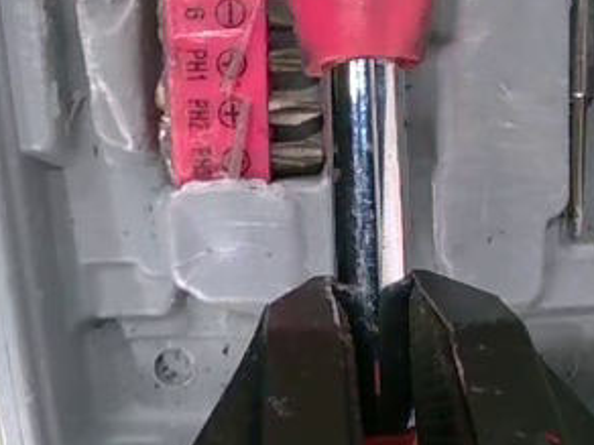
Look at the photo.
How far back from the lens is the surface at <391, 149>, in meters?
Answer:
0.10 m
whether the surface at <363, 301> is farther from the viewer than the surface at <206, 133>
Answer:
no
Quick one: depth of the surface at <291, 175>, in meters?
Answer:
0.13 m
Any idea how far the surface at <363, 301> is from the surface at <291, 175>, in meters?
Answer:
0.04 m
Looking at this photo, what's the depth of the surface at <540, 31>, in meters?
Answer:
0.12 m
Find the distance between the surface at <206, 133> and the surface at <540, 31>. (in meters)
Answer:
0.05 m
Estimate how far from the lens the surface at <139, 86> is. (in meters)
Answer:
0.13 m
